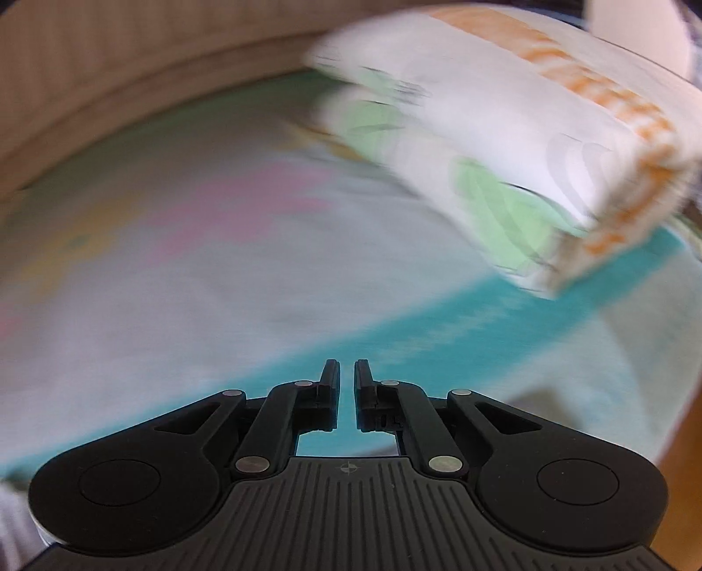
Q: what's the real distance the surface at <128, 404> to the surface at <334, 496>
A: 275 mm
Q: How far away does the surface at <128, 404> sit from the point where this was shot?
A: 234 mm
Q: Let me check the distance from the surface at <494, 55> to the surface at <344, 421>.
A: 348 mm
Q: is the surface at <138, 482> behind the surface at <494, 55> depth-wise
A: no
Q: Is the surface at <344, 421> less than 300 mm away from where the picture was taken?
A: yes
